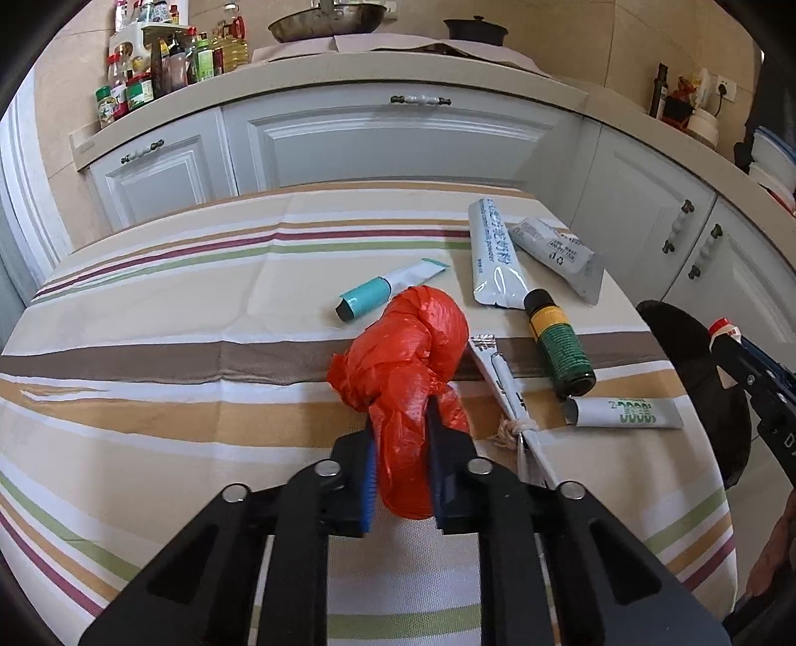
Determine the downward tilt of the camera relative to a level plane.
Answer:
Around 47 degrees
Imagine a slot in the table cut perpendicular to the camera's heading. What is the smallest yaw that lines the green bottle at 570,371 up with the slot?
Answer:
Around 83 degrees
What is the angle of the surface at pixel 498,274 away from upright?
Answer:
Around 71 degrees
